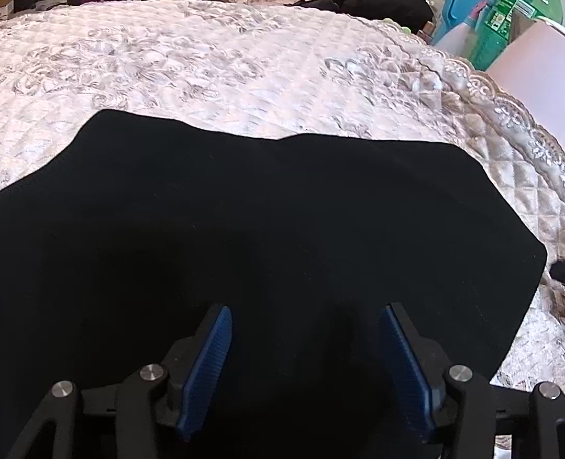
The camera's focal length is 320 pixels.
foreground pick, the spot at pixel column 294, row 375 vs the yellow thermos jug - No yellow thermos jug visible
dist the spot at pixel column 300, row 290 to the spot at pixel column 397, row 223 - 3 in
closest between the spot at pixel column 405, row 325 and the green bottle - The spot at pixel column 405, row 325
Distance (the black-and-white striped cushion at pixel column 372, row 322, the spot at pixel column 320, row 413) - Not in this picture
